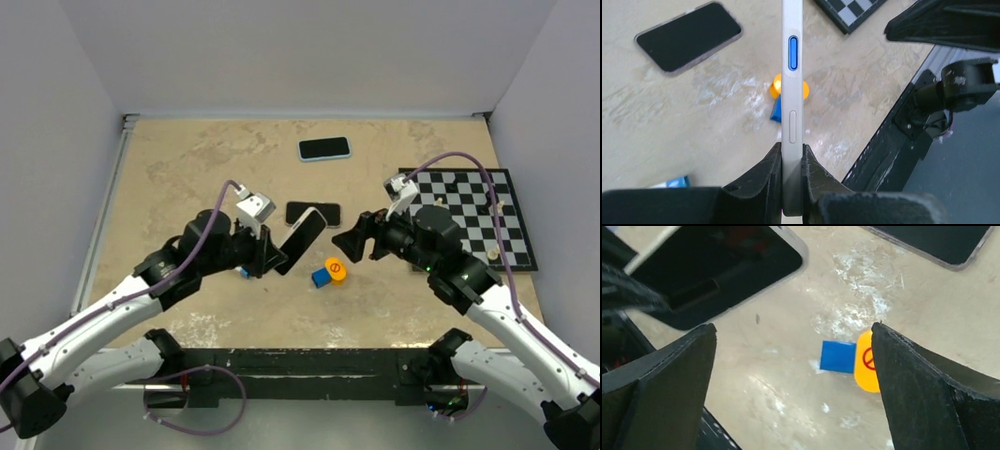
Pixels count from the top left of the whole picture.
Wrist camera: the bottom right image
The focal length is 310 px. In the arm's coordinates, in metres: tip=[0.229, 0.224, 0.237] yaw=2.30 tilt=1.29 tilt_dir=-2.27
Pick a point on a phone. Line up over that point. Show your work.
Phone: pixel (719, 255)
Spot straight below the gripper: (885, 397)
Offset right in the picture ~ -0.052 m
Offset up in the picture ~ 0.066 m
Picture right, in the arm's axes = (cos(yaw), sin(yaw)) = (cos(2.30), sin(2.30)) = (-0.666, 0.746)
Picture up, in the arm's axes = (-sin(yaw), cos(yaw)) = (-0.746, -0.666)
Move = offset right * picture right + offset up * picture up = -0.052 * (-0.666, 0.746) + 0.066 * (-0.746, -0.666) = (-0.015, -0.083) m
Target = tip + move = (0.229, 0.224) + (-0.015, -0.083) = (0.214, 0.141) m
Length of the move = sqrt((-0.015)**2 + (-0.083)**2) = 0.084 m
Lined up to begin with (within 0.02 m)? 0.084 >= 0.02, so no
